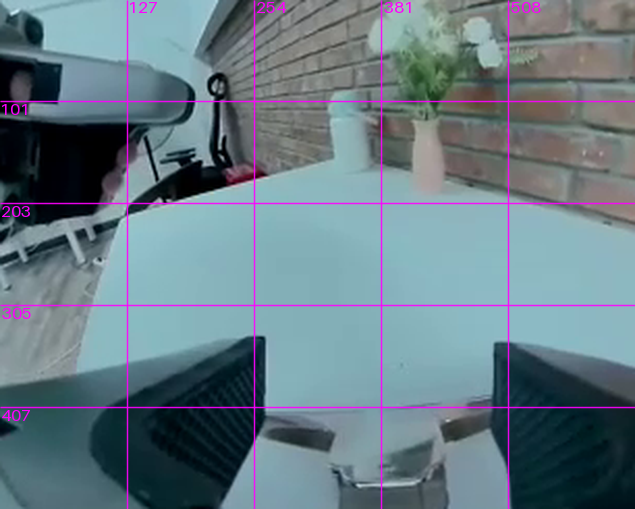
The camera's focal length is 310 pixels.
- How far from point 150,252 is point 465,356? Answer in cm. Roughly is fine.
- Approx. 46 centimeters.
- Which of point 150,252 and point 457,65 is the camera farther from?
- Point 150,252.
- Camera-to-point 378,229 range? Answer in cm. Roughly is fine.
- Approx. 43 centimeters.
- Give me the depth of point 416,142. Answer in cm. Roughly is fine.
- Approx. 48 centimeters.
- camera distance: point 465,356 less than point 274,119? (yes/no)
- Yes.
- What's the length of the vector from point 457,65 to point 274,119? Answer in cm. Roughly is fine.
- Approx. 112 centimeters.
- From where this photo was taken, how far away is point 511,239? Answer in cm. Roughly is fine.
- Approx. 34 centimeters.
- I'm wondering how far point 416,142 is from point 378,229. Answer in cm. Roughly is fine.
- Approx. 18 centimeters.
